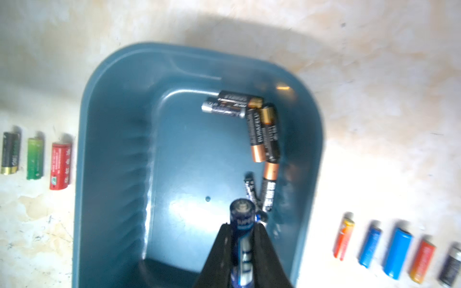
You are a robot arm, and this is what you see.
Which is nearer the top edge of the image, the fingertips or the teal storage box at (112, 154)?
the teal storage box at (112, 154)
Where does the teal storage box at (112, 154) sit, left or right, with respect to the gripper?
left
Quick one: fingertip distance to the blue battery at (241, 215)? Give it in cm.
2.5cm
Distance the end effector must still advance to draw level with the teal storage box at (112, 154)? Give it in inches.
1.9in
